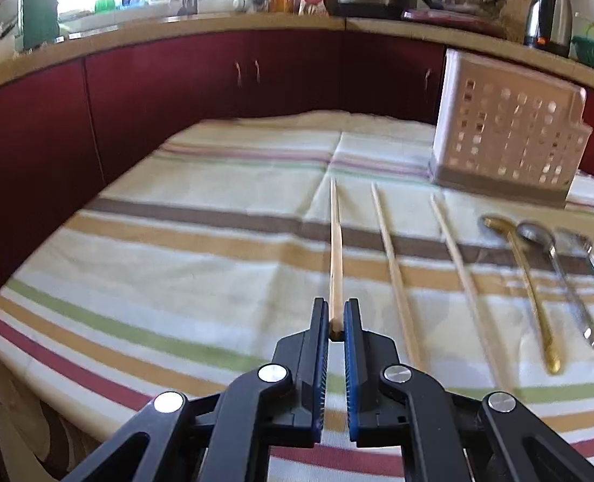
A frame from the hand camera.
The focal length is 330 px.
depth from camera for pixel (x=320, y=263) It's roughly 241 millimetres from the lens.
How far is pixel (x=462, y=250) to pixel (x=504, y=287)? Close to 50 millimetres.
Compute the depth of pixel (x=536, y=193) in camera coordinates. The depth is 307 millimetres.
